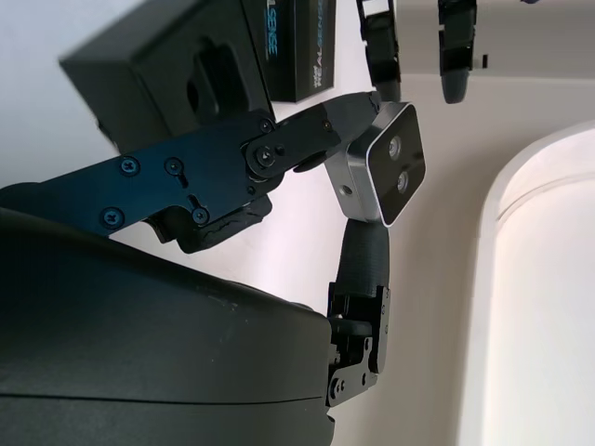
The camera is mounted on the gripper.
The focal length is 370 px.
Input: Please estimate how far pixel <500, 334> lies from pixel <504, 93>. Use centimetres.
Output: 55.8
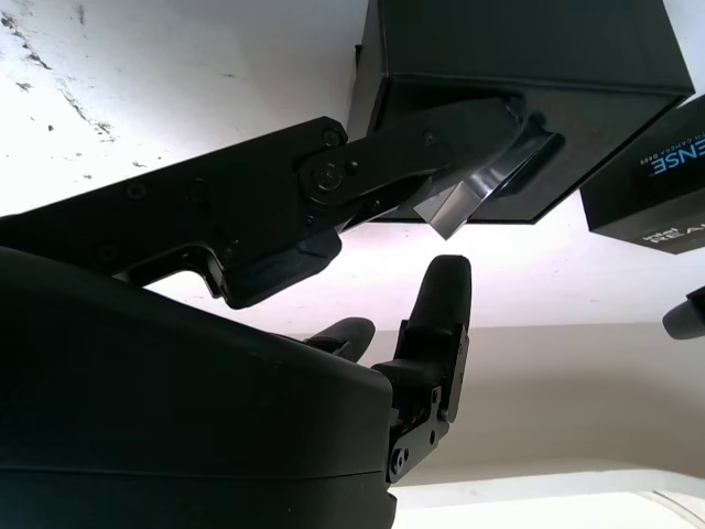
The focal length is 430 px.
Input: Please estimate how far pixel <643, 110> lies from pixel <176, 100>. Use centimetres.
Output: 15.7
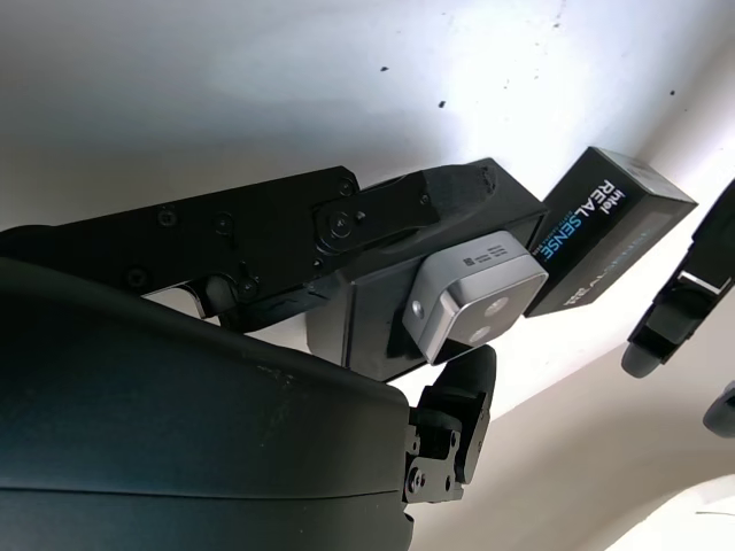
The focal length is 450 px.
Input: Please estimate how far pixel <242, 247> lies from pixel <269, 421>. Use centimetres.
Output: 3.3
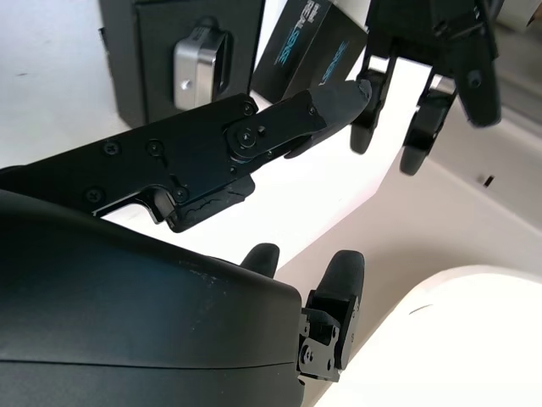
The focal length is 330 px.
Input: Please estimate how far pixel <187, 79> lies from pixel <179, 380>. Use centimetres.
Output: 16.8
